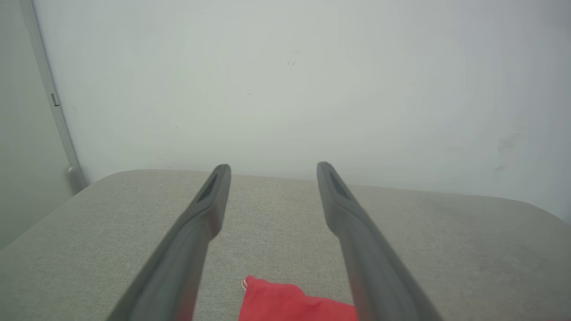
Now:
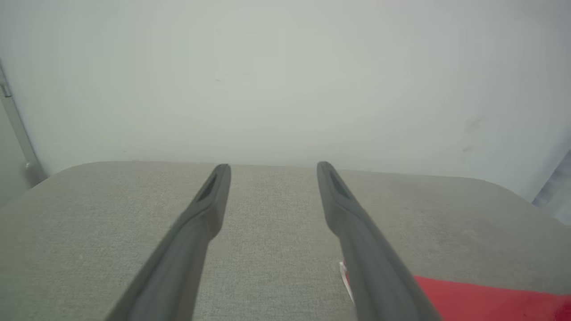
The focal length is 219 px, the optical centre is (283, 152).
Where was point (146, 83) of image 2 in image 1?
[183, 96]
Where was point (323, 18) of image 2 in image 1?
[355, 35]
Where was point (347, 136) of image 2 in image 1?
[376, 151]
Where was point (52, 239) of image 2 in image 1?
[101, 246]
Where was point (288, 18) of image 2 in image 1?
[321, 35]
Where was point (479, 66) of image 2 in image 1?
[517, 81]
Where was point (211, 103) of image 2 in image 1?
[243, 116]
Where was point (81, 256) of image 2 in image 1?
[128, 264]
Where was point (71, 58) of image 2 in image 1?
[116, 72]
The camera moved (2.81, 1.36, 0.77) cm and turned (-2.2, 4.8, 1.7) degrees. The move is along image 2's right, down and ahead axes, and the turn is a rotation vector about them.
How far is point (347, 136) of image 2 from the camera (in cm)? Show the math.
Same point in image 1: (376, 151)
Lens distortion: small
With the camera's turn undone = (376, 151) rotated by (2.2, -4.8, -1.7) degrees = (355, 140)
Parallax in x = 355 - 347 = 8 px, too small to triangulate
Depth by eye ≈ 69.8 cm
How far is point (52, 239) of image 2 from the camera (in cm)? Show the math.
Same point in image 1: (101, 246)
Lens distortion: too large to triangulate
Depth by eye ≈ 27.0 cm
